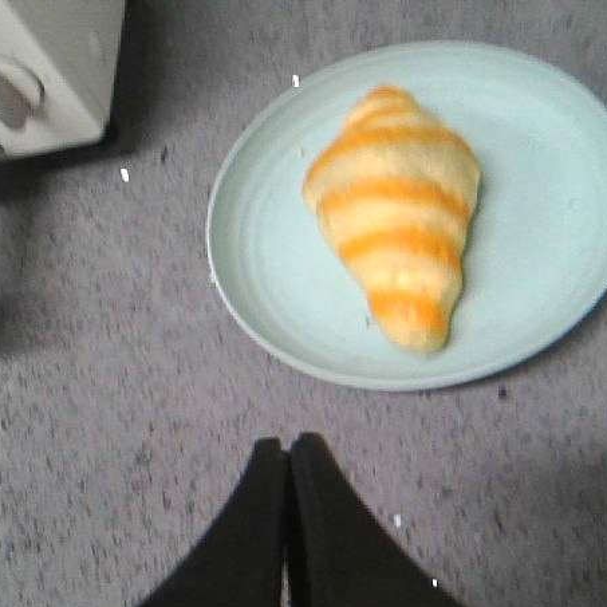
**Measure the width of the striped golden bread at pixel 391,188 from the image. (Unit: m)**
0.074 metres.

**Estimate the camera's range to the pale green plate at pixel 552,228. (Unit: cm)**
31.0 centimetres.

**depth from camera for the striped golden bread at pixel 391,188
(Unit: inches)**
11.5 inches.

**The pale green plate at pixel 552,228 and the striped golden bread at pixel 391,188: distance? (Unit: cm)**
8.1 centimetres.

